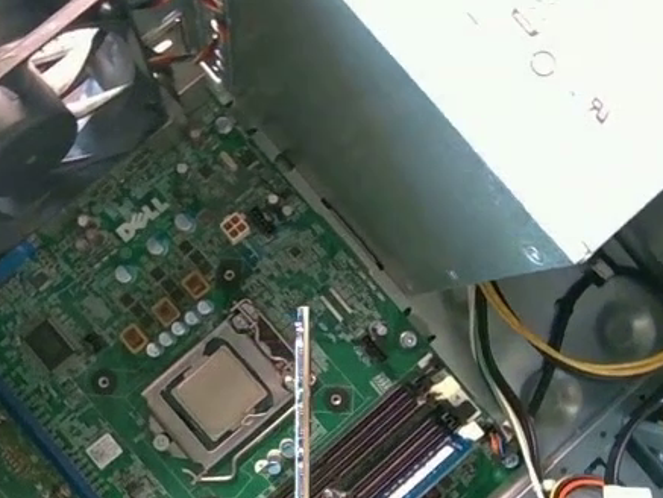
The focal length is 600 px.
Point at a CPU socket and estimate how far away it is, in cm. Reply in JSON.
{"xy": [216, 400], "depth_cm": 27.0}
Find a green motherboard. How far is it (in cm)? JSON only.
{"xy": [119, 353], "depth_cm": 27.5}
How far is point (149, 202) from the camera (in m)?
0.28
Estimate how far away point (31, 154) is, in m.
0.18
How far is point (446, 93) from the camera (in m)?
0.14
